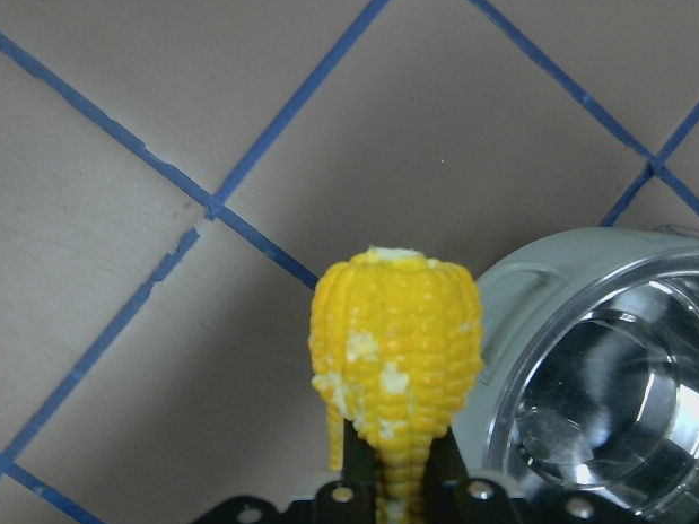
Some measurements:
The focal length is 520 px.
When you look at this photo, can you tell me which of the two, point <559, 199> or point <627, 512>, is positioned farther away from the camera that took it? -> point <559, 199>
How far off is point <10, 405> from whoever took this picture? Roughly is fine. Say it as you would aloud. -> thirty-seven centimetres
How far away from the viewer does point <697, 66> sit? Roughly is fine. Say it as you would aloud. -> forty-one centimetres
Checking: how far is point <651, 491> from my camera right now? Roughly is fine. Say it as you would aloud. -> thirty-seven centimetres
